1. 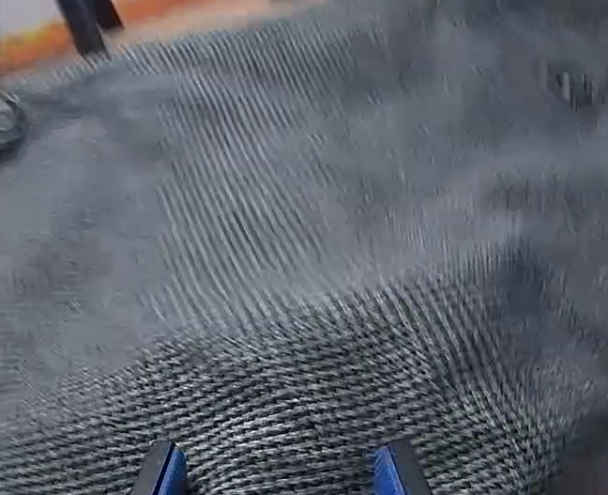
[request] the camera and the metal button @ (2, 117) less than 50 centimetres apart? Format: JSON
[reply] {"estimate": true}
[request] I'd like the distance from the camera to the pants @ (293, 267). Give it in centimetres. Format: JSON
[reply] {"estimate_cm": 17.9}
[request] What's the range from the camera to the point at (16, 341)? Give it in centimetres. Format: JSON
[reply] {"estimate_cm": 16.5}
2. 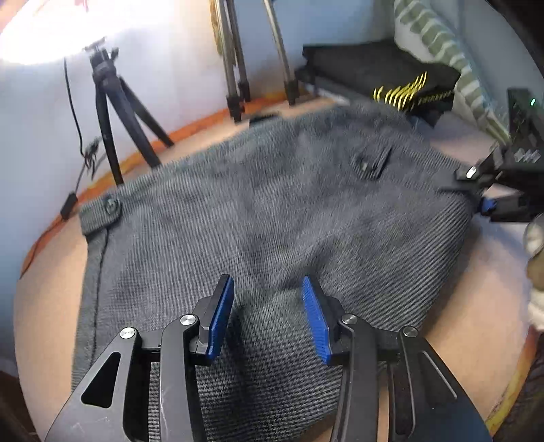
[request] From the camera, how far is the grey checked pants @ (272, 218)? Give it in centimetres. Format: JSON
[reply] {"estimate_cm": 16.3}
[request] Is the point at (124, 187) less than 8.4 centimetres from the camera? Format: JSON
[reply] {"estimate": false}
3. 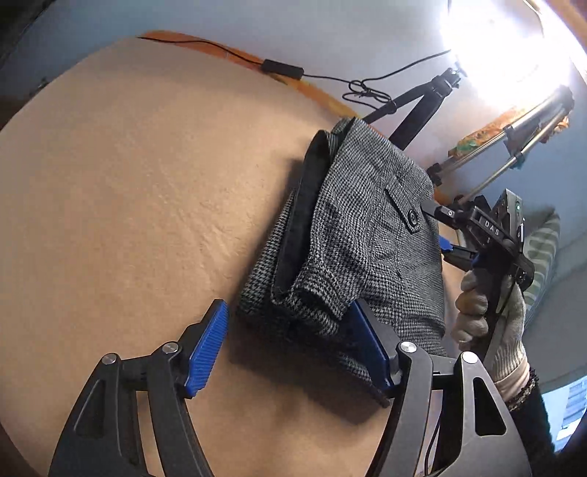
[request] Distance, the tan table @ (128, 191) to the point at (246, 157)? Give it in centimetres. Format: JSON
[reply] {"estimate_cm": 10.4}
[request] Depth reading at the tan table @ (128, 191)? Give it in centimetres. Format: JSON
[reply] {"estimate_cm": 12.0}
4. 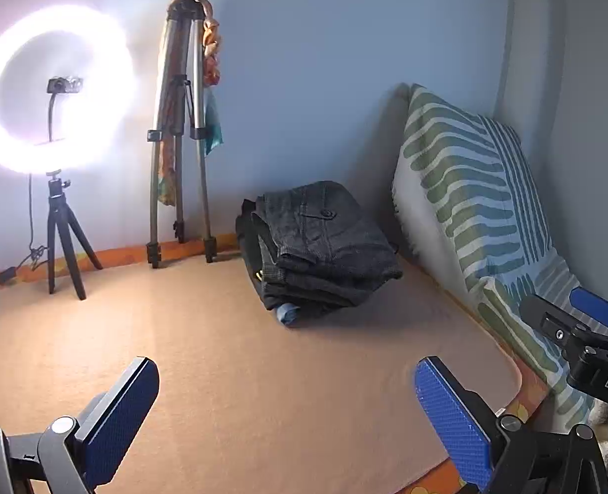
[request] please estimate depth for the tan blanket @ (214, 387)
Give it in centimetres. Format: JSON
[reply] {"estimate_cm": 34.4}
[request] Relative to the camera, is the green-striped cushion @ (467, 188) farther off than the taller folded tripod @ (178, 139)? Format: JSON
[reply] {"estimate": true}
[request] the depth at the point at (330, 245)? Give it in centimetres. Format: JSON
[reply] {"estimate_cm": 47.7}
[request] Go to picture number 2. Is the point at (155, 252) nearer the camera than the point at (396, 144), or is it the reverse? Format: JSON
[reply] {"estimate": "point at (155, 252)"}
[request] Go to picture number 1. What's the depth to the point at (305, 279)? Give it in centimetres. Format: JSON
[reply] {"estimate_cm": 17.2}
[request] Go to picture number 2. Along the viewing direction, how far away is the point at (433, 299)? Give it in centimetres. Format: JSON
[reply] {"estimate_cm": 10.6}
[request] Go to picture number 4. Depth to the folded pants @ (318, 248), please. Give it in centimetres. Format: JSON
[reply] {"estimate_cm": 46.4}
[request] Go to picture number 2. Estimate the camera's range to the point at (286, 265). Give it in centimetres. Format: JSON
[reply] {"estimate_cm": 13.7}
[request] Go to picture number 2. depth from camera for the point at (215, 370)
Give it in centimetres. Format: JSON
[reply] {"estimate_cm": 9.6}
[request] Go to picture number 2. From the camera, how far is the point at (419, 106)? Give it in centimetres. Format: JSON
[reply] {"estimate_cm": 20.6}
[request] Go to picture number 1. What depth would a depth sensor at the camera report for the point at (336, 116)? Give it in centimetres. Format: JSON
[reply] {"estimate_cm": 24.0}
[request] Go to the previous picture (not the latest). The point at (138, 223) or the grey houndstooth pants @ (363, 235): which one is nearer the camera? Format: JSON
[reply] {"estimate": "point at (138, 223)"}
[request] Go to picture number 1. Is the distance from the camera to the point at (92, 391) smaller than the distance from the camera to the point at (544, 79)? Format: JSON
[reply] {"estimate": true}
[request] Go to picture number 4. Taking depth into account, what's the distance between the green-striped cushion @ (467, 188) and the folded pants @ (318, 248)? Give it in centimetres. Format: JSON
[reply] {"estimate_cm": 42.8}
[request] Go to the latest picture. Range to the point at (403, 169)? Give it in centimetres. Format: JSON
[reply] {"estimate_cm": 74.0}
